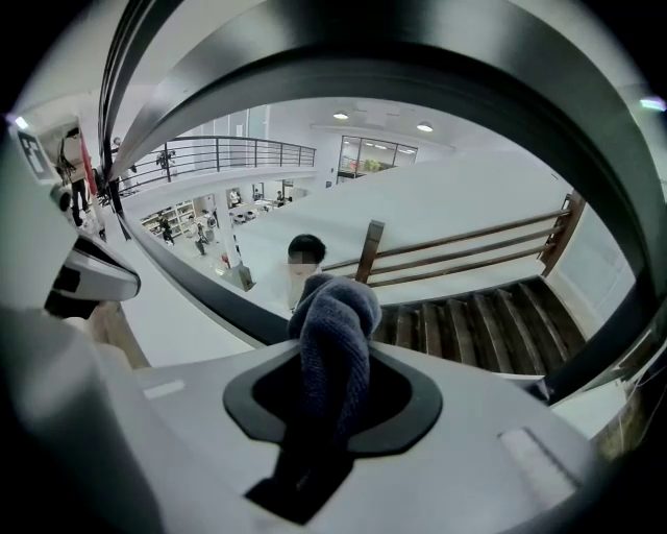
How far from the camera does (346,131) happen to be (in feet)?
18.949

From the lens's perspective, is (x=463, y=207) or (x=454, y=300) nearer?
(x=463, y=207)

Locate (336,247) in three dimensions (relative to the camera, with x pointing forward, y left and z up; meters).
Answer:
(1.750, 0.006, 0.172)

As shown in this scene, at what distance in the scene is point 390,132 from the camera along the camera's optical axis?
5209 millimetres

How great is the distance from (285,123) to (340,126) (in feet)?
7.862

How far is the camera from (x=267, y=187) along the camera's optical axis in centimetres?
846.6

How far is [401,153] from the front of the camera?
5767 mm

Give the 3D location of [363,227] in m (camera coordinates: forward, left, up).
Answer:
(1.533, -0.265, 0.351)

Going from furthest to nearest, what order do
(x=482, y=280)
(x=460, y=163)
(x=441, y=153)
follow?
(x=441, y=153), (x=482, y=280), (x=460, y=163)

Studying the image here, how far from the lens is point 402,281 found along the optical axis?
1.600m

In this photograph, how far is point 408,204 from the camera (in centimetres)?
127.8

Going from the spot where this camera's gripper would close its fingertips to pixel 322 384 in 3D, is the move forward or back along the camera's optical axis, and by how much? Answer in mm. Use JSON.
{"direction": "back", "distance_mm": 29}

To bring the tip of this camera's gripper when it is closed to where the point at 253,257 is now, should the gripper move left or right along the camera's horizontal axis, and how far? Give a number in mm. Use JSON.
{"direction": "left", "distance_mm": 1340}

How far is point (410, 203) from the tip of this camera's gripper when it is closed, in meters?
1.453

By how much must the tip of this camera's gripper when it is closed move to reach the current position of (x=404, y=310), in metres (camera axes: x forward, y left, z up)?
(1.520, -0.765, -0.473)

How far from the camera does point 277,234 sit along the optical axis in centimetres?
196.8

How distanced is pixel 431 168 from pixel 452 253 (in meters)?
0.797

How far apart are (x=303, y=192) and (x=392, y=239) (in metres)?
7.598

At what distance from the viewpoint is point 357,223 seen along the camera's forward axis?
153.1 cm

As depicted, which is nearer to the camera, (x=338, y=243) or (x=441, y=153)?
(x=338, y=243)

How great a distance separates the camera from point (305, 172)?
20.488ft

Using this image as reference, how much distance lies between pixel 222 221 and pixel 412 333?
15.455ft

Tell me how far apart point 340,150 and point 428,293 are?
746.9 centimetres

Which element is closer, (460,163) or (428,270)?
(460,163)

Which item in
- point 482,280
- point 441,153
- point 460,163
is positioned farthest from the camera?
point 441,153

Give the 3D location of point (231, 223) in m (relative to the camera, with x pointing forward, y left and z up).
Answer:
(3.951, 3.005, 1.128)

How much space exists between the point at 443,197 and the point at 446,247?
1.503ft
